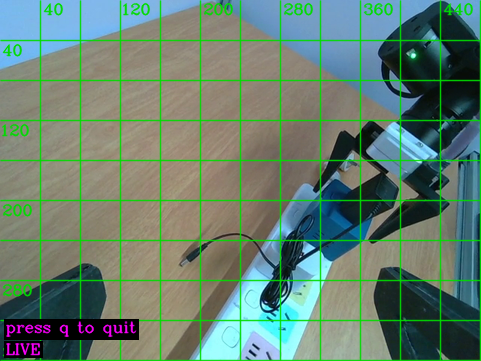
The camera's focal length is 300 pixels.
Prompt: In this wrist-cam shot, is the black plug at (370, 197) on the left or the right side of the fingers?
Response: Right!

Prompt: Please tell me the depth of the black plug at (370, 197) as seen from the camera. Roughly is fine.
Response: It's 28 centimeters away.

